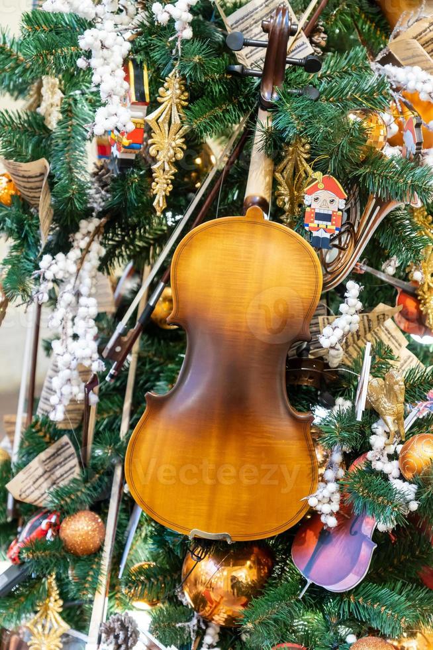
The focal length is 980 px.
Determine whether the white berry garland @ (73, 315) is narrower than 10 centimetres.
yes
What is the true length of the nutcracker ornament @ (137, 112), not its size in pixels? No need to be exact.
12 centimetres
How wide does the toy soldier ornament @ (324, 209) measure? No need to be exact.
4 centimetres
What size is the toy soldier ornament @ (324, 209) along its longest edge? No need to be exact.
8 centimetres
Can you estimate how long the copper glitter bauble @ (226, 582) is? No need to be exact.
11 centimetres
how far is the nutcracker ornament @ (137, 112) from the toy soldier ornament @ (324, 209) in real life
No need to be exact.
23 centimetres
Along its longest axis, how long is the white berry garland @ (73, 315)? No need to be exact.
24 centimetres
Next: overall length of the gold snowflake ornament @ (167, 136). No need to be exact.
16 centimetres
